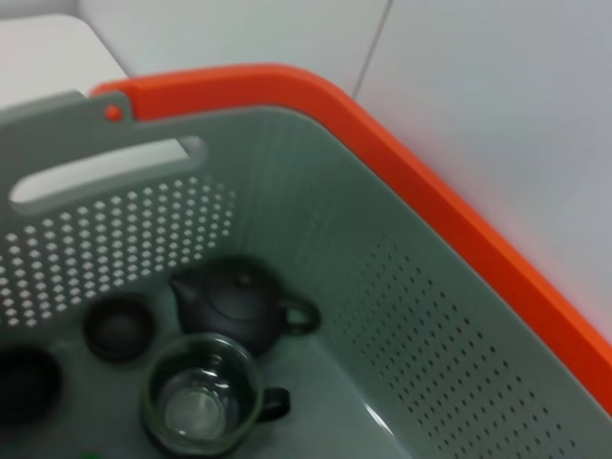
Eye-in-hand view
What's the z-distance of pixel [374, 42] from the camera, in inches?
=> 13.3 inches.
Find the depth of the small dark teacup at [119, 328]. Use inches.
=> 15.9 inches.
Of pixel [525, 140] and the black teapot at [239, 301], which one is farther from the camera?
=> The black teapot at [239, 301].
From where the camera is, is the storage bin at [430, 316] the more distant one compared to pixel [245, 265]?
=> No.
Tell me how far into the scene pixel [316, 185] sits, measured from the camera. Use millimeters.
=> 388 millimeters.
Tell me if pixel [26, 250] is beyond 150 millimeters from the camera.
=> Yes.
